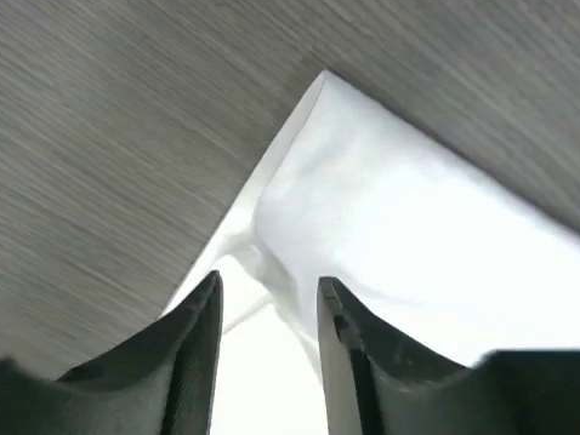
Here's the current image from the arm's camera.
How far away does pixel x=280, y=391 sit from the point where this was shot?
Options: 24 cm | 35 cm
24 cm
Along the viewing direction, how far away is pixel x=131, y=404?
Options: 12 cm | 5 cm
5 cm
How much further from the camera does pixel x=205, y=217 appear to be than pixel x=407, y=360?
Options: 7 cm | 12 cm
12 cm
